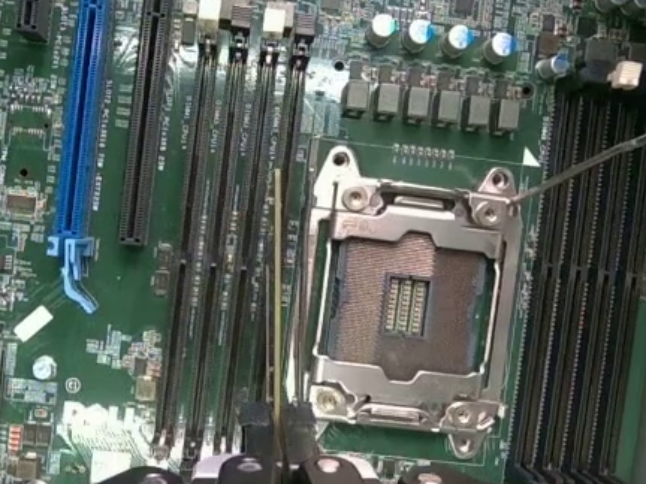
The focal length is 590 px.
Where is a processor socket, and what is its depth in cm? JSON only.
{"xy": [411, 290], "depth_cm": 20.4}
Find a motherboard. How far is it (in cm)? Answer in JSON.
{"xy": [147, 156], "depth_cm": 19.5}
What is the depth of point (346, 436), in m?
0.206
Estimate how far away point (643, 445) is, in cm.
20.7
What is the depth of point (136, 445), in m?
0.204
